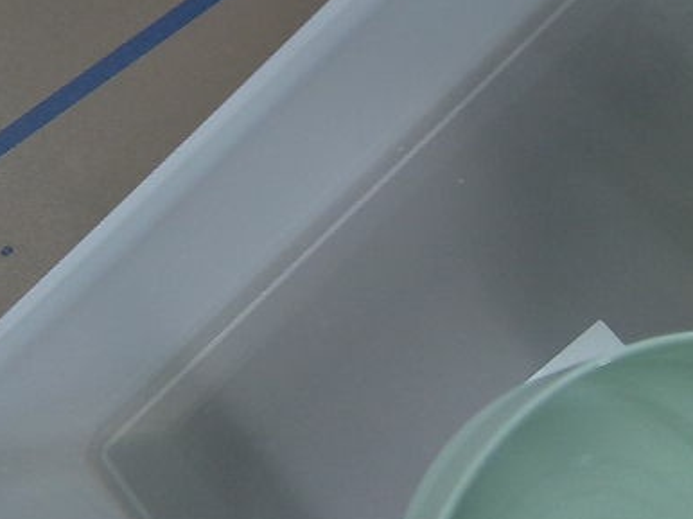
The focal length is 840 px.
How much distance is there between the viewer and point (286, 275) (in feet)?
1.02

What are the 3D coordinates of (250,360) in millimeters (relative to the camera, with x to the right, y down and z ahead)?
(-35, 37, 309)

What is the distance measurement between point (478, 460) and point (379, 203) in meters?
0.14

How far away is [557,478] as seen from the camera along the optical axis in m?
0.22

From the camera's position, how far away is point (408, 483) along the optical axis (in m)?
0.29

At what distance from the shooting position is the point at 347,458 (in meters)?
0.30

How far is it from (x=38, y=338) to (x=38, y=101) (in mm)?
147

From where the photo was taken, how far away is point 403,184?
306mm

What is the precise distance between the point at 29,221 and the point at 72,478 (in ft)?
0.34

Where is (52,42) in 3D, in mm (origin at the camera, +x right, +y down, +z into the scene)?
(-124, -92, 348)

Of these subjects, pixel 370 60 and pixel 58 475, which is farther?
pixel 58 475

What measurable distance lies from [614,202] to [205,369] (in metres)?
0.16

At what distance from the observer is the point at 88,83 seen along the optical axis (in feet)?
1.12

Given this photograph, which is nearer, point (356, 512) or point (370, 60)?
point (370, 60)

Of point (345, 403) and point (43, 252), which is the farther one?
point (43, 252)

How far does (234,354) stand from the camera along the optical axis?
0.31m

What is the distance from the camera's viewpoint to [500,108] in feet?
0.99

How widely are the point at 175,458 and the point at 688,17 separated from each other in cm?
24.4

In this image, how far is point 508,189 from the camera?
29.8cm

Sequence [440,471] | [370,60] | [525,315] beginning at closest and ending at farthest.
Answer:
[440,471], [370,60], [525,315]

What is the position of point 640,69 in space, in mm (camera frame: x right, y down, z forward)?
(104, -68, 294)

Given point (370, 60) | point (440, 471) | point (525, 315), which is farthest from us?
point (525, 315)

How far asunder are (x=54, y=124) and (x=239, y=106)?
15.5 centimetres
